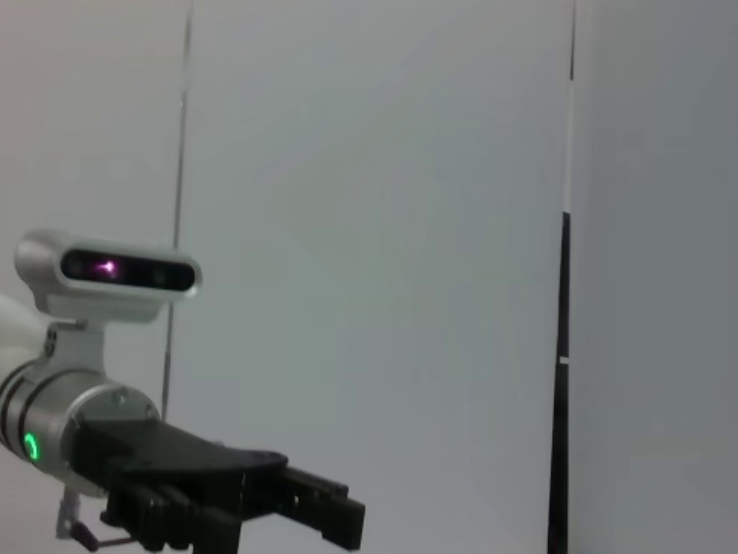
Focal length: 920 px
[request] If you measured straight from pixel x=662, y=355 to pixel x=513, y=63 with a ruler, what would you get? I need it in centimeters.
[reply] Roughly 33.7 cm.
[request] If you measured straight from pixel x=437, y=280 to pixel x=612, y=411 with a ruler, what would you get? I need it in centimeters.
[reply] Roughly 21.2 cm.
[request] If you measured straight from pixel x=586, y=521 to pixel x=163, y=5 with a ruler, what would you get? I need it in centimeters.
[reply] Roughly 65.1 cm.
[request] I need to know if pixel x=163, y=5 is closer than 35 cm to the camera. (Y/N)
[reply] N.
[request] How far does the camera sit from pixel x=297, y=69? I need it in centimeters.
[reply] Roughly 88.0 cm.
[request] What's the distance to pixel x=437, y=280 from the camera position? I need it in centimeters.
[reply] Roughly 93.5 cm.
